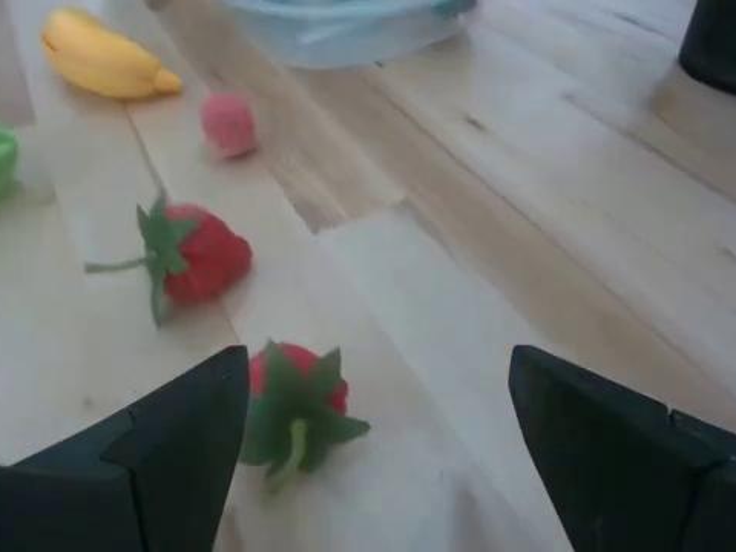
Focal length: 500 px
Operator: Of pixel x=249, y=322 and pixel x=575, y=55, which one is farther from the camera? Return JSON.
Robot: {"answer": "pixel x=575, y=55"}
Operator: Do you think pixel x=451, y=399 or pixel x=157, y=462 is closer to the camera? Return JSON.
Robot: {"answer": "pixel x=157, y=462"}
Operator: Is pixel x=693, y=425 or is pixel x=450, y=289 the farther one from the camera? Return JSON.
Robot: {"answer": "pixel x=450, y=289"}
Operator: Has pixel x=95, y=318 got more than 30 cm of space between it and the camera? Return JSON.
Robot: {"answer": false}
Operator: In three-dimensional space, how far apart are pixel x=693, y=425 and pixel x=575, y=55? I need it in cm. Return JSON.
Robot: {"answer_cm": 27.4}
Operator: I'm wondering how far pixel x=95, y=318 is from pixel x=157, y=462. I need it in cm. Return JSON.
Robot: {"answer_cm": 12.7}
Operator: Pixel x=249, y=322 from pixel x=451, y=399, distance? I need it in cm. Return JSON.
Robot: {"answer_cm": 7.1}
